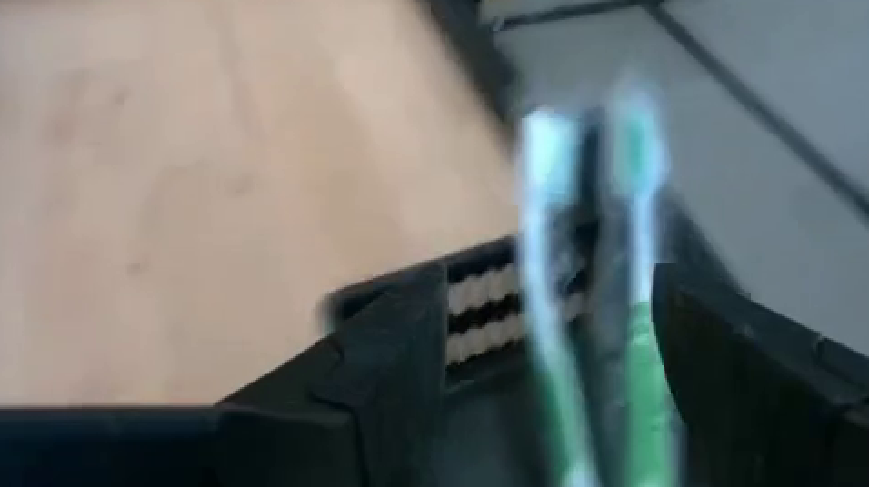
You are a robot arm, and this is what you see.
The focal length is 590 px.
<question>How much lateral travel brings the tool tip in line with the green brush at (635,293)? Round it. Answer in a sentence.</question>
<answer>I'd say 0.03 m right.</answer>
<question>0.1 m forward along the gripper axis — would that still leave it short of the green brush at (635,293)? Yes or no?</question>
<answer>No.</answer>
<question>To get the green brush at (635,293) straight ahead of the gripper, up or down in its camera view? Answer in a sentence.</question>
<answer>Nudge it down.</answer>
